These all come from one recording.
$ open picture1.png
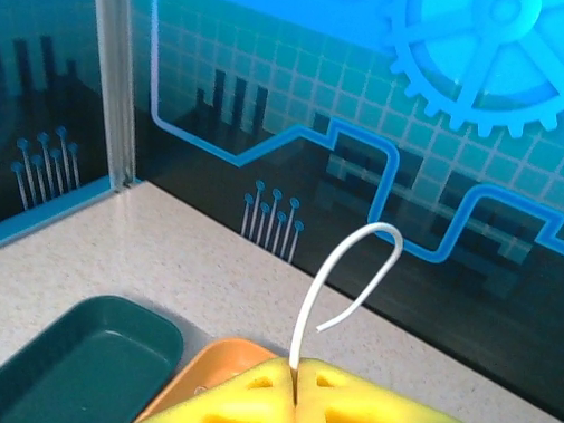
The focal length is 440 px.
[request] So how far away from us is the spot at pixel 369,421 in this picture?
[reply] 7.1 cm.
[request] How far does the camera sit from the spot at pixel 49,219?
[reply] 81.4 cm.
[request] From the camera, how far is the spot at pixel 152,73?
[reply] 81.6 cm.
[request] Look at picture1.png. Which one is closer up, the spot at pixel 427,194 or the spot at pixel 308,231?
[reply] The spot at pixel 427,194.
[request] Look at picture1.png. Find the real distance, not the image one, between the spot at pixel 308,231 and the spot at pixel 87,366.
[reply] 39.5 cm.
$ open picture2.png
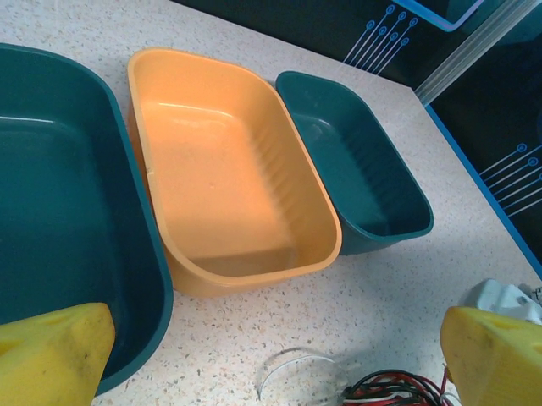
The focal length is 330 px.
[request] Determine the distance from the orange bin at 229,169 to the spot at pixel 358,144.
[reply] 21.6 cm.
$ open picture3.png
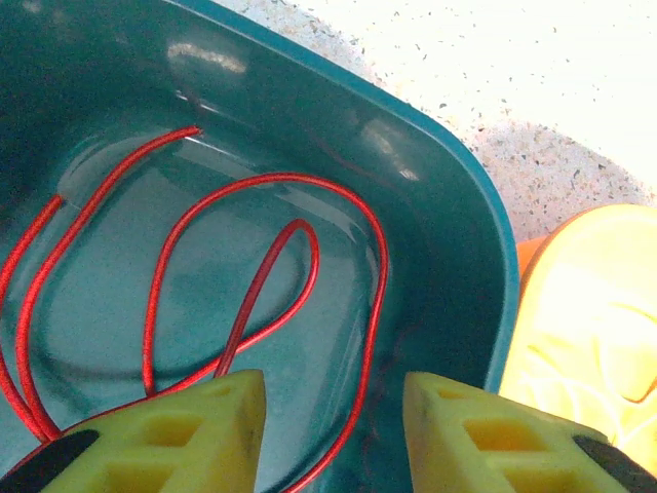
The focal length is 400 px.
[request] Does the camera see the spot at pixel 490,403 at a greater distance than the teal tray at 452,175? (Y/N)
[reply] N.
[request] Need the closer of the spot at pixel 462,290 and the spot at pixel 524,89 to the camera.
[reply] The spot at pixel 462,290.
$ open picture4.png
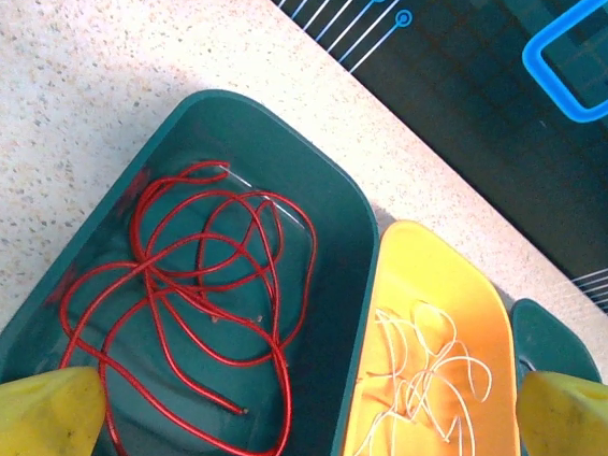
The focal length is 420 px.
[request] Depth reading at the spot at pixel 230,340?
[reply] 27.1 cm.
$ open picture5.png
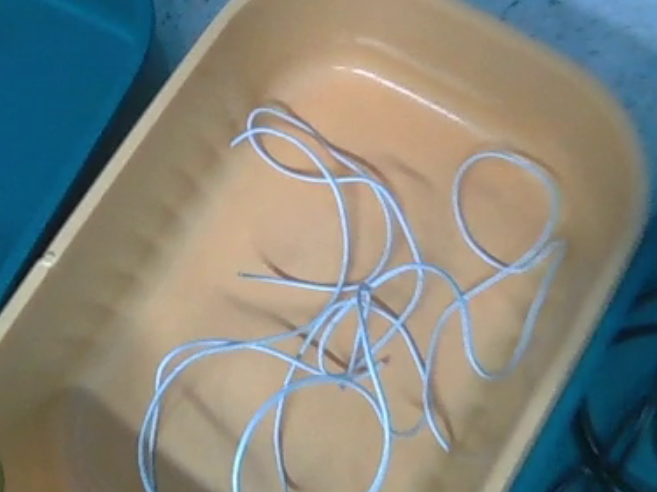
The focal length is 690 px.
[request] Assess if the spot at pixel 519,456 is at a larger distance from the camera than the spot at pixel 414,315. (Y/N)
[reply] N.
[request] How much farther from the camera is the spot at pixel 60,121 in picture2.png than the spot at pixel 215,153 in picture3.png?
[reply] 12.7 cm.
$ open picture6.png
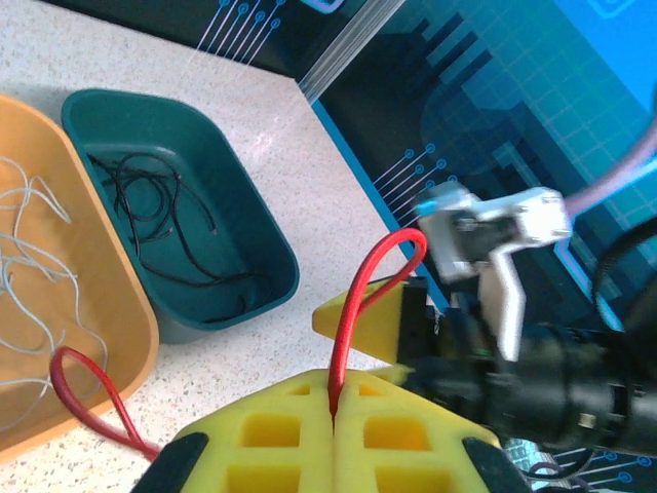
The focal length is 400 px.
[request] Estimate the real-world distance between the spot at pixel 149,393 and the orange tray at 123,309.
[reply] 7.5 cm.
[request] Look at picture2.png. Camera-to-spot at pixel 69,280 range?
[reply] 22.6 cm.
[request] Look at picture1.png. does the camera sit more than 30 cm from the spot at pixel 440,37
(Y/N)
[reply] Y.
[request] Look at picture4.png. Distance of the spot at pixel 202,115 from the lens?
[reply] 27.5 cm.
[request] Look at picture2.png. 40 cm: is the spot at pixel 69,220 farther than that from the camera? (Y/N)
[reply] N.
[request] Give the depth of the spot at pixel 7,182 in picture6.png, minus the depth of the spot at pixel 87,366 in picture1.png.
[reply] -25.9 cm.
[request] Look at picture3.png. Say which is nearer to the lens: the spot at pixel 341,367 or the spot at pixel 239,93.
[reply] The spot at pixel 239,93.
